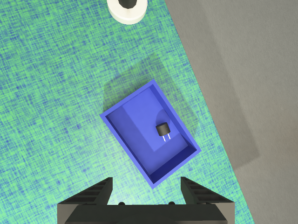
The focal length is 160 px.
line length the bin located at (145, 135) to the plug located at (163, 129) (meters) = 0.046
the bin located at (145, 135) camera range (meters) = 0.367
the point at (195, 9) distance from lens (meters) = 1.079
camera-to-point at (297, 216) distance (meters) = 1.199
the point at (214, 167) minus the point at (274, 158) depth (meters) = -0.773
